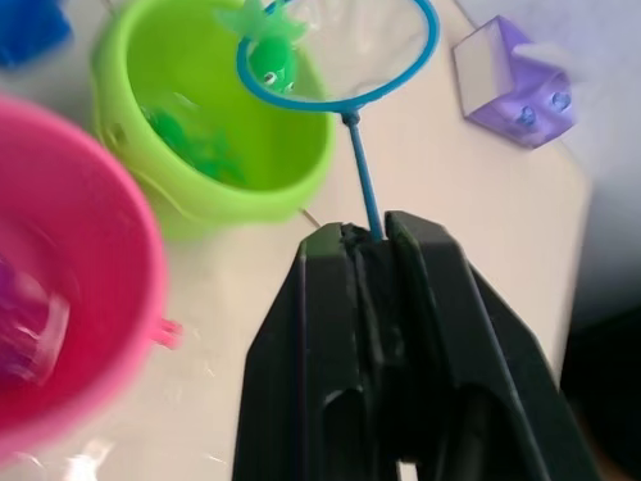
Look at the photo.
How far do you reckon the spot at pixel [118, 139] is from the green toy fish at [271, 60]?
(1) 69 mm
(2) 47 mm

1

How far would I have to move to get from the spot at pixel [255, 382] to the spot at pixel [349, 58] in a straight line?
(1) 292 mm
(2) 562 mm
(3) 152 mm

3

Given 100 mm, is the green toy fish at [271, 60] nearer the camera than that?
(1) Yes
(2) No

2

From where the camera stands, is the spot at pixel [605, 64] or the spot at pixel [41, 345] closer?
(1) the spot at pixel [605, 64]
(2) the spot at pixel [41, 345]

2

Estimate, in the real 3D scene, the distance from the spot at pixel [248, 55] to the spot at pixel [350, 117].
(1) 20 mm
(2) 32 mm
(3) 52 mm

3

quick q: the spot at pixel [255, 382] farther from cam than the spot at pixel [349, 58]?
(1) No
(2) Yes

1

